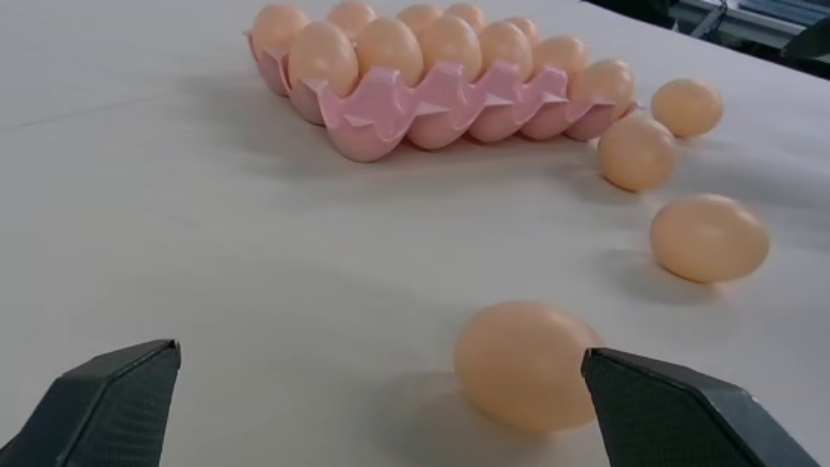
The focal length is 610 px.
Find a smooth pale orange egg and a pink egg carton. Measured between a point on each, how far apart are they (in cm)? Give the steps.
Smooth pale orange egg: pixel (276, 25), depth ≈ 32.7 cm
Pink egg carton: pixel (386, 112), depth ≈ 30.6 cm
Gap across the image ≈ 8.1 cm
Depth gap = 32.7 - 30.6 = 2.1 cm
Straight-line distance = sqrt(gap across the image^2 + depth gap^2) = sqrt(8.1^2 + 2.1^2) = 8.4 cm
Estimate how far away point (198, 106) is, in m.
0.341
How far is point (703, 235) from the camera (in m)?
0.257
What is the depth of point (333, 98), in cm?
30.2
